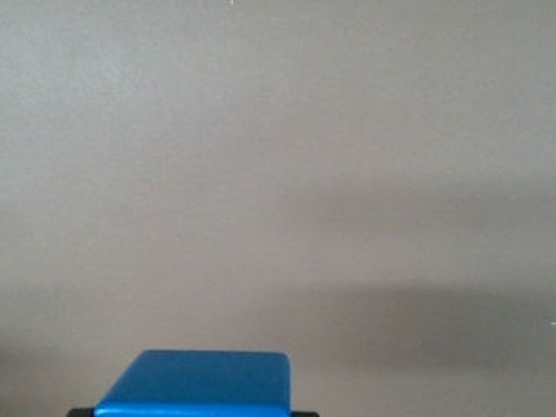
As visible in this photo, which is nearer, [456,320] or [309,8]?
[309,8]

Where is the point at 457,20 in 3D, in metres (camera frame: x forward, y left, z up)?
(0.373, -0.108, 0.113)

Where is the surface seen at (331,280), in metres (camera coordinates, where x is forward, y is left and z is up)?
(0.399, -0.035, -0.048)

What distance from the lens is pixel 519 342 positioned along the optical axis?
40.0 cm

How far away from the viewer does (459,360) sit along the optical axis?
1.324 feet

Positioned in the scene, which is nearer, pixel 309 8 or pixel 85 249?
pixel 309 8

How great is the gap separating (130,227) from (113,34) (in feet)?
0.41

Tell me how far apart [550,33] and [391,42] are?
0.09 metres

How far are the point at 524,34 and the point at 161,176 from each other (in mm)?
241

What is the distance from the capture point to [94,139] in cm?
39.1

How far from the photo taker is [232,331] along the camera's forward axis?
0.41 m

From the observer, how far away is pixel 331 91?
1.251 ft

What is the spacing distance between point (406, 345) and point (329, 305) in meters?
0.06

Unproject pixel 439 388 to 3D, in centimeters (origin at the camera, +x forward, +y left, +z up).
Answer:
(40.7, -10.8, -12.2)

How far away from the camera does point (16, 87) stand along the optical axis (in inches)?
15.29

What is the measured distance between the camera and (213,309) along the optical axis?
0.41 m

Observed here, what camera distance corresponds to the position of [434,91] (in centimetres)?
37.9

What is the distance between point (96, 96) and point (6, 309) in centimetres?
16.5

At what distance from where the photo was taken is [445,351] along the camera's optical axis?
40.3 centimetres

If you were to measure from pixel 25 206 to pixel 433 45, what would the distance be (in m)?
0.29
